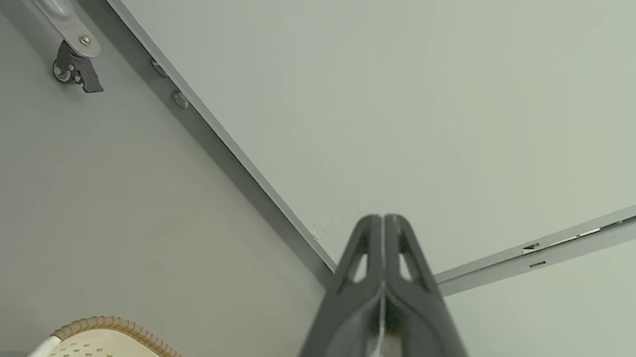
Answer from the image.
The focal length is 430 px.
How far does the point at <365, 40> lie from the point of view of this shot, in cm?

68.2 cm

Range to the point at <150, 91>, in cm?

81.3 cm

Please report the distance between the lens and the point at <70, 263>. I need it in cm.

56.3 cm

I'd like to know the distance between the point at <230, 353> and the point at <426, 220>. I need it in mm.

444 mm

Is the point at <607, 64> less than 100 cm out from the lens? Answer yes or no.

Yes

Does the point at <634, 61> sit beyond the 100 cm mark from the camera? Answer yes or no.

No

